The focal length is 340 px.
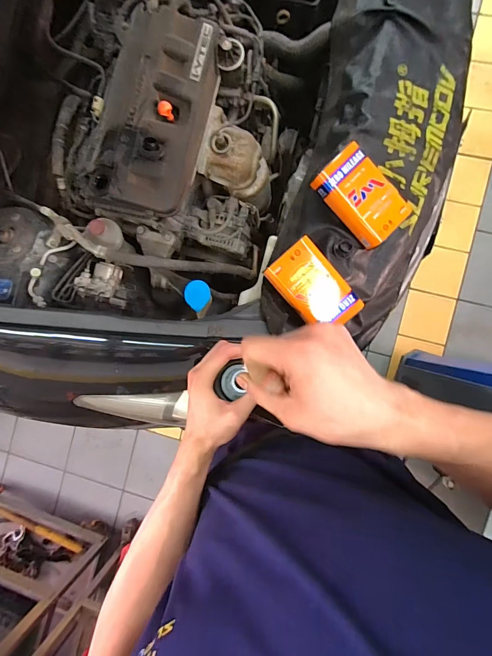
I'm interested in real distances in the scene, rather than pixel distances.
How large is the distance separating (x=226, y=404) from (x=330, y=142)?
0.66 m

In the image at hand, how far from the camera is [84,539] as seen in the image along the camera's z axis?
4.861 feet

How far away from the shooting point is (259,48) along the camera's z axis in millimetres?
841

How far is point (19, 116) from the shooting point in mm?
903

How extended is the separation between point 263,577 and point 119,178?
0.77m

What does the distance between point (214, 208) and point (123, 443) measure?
49.21 inches

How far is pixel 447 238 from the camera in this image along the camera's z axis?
5.151ft

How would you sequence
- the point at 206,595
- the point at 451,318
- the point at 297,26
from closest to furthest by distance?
the point at 206,595
the point at 297,26
the point at 451,318

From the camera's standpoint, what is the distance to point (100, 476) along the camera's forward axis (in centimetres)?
161.8

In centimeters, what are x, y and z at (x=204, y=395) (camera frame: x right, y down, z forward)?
(-5.1, 8.4, 42.1)

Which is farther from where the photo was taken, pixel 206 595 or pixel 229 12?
pixel 229 12

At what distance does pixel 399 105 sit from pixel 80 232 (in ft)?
2.51

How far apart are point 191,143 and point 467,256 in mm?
1311

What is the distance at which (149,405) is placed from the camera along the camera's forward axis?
30.88 inches

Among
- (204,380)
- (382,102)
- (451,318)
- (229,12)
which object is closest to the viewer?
(204,380)

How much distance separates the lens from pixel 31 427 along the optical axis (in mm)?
1720

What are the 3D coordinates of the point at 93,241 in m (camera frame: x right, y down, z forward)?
(-0.348, -0.197, 0.778)

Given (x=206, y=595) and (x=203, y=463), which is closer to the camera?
(x=206, y=595)

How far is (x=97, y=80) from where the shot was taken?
0.86m

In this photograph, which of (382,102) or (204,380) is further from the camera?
(382,102)

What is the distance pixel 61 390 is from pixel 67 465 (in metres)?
0.63

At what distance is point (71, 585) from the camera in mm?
1265

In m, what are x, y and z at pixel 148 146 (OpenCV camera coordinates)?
(-0.207, -0.385, 0.725)
